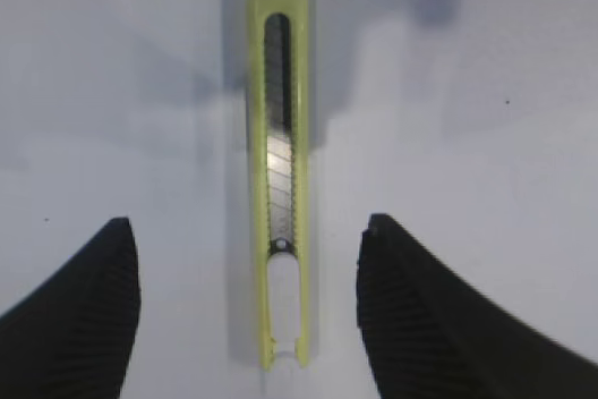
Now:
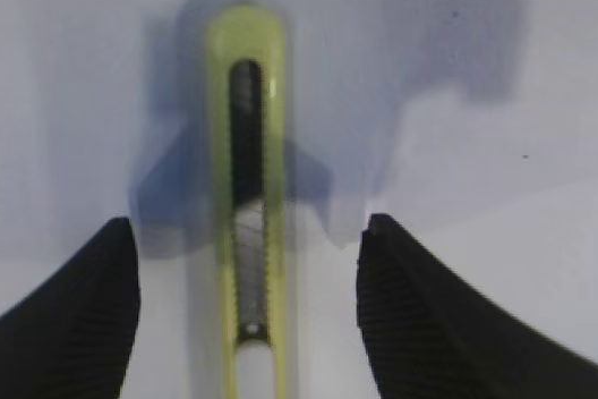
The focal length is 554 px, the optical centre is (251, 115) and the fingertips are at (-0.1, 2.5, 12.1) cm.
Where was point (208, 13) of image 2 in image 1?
out of view
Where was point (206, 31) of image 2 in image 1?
out of view
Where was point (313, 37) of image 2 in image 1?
out of view
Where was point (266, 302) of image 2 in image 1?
[292, 220]
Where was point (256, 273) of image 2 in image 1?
[284, 196]
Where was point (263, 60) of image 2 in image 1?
[291, 14]
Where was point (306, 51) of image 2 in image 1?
[326, 9]
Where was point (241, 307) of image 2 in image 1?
[272, 224]
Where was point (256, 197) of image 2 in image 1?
[285, 131]
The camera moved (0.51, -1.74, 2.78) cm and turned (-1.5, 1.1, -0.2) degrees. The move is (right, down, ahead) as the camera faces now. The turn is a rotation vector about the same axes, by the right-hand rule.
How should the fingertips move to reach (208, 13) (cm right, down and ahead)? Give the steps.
In image 1: out of view, so can't triangulate
Depth: about 10.8 cm
Right of the camera = (x - centre x) * depth / focal length = (208 - 251) * 10.8 / 554 = -0.8 cm
Down from the camera = (y - centre y) * depth / focal length = (13 - 115) * 10.8 / 554 = -2.0 cm
From the fingertips = (right, down, depth) - fingertips = (-0.8, -2.0, 10.8) - (-0.1, 2.5, 12.1) = (-0.7, -4.5, -1.3) cm
Between the fingers? no
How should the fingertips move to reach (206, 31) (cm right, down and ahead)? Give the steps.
In image 1: out of view, so can't triangulate
Depth: about 10.8 cm
Right of the camera = (x - centre x) * depth / focal length = (206 - 251) * 10.8 / 554 = -0.9 cm
Down from the camera = (y - centre y) * depth / focal length = (31 - 115) * 10.8 / 554 = -1.6 cm
From the fingertips = (right, down, depth) - fingertips = (-0.9, -1.6, 10.8) - (-0.1, 2.5, 12.1) = (-0.8, -4.1, -1.3) cm
Between the fingers? no
